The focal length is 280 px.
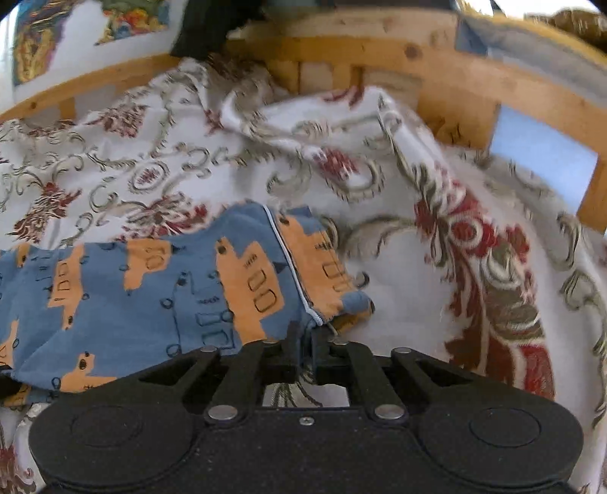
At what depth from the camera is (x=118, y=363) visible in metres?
0.15

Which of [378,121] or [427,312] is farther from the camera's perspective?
[378,121]

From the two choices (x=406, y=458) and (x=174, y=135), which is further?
(x=174, y=135)

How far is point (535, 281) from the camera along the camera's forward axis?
12.9 centimetres

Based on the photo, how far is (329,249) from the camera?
0.19 meters

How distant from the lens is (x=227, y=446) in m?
0.04

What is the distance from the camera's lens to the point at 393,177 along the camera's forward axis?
20.7 centimetres

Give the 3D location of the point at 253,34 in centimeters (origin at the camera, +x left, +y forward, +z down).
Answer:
(14.8, 58.0, -62.0)

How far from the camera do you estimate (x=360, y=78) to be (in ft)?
1.37

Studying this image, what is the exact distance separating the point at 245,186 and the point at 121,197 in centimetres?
17.9

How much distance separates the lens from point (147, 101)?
463 millimetres

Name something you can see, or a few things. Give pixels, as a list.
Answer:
- patterned bedspread (474, 247)

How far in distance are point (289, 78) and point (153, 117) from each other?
31.5 cm

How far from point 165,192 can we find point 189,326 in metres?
0.20

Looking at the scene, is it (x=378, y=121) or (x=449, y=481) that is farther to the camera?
(x=378, y=121)

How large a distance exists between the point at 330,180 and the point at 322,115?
10.8cm

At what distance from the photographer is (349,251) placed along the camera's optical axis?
0.692ft

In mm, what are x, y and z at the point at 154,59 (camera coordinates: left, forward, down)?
(434, 565, -575)
